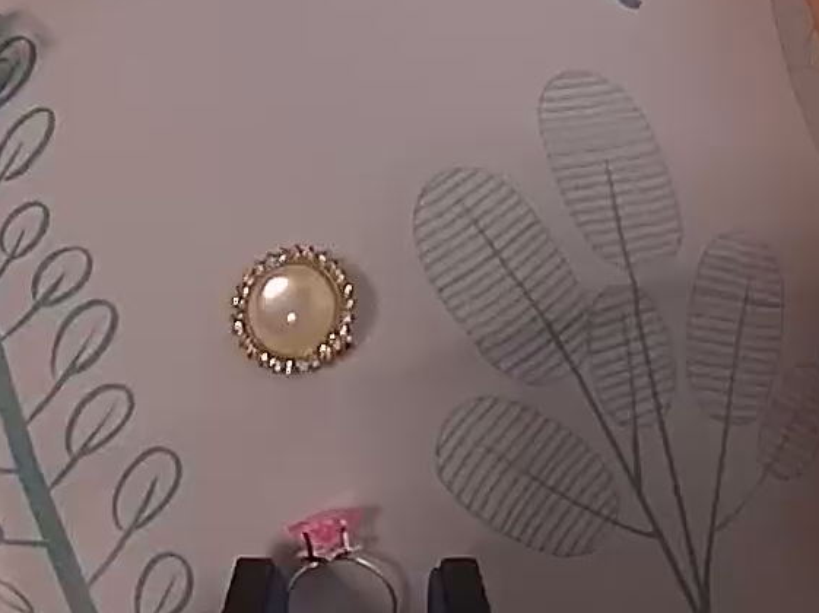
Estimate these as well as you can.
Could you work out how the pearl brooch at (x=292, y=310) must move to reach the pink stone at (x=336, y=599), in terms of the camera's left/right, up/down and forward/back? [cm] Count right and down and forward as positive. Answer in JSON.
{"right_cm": 0.7, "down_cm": 4.4, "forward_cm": -0.8}
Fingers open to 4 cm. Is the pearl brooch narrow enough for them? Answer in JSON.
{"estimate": true}
